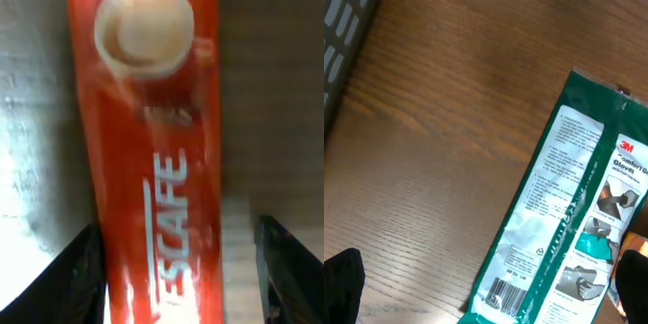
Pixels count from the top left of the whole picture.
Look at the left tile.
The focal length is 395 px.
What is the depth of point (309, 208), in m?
0.099
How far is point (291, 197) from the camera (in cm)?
9.8
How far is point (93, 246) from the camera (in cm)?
8.5
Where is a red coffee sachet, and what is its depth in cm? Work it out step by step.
Pixel: (147, 76)
Opposite edges: (81, 111), (218, 111)
Span in the image = 218 - 81 = 137 px
Physical span: about 2.7 cm
Distance = focal length * physical span / span in the image = 395 * 2.7 / 137 = 7.8 cm
